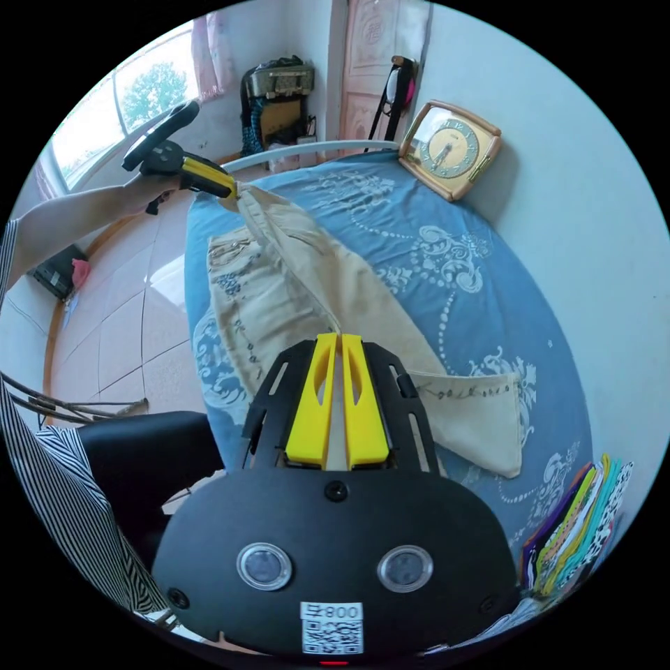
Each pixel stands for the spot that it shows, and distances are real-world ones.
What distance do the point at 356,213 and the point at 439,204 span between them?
304mm

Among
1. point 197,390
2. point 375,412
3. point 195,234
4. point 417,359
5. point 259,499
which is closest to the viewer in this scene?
point 259,499

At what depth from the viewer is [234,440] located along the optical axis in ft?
0.878

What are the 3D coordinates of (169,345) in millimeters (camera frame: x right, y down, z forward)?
(-981, 25, 902)

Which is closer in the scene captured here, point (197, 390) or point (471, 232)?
point (471, 232)

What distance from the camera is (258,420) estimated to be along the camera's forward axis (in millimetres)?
69

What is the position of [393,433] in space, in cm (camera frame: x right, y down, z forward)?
(2.1, 3.4, 6.6)

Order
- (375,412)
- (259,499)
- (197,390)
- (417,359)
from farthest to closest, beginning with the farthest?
(197,390) > (417,359) > (375,412) > (259,499)

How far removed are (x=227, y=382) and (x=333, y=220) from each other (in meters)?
0.425

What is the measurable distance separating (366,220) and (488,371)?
1.452 ft

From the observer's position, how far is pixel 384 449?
60mm

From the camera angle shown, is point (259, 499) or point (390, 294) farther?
point (390, 294)

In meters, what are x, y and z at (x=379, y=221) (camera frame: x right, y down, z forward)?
(0.109, -0.302, 0.436)

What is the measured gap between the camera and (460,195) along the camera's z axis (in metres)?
0.456

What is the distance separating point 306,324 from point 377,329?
0.121 meters

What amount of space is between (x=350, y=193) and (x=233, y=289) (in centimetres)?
43.0

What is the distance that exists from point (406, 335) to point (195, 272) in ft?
1.532

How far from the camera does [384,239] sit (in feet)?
1.353

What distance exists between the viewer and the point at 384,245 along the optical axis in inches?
15.95

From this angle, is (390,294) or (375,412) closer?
(375,412)

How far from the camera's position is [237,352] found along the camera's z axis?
306 mm

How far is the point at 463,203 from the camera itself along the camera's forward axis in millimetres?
507

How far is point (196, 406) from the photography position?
809 mm
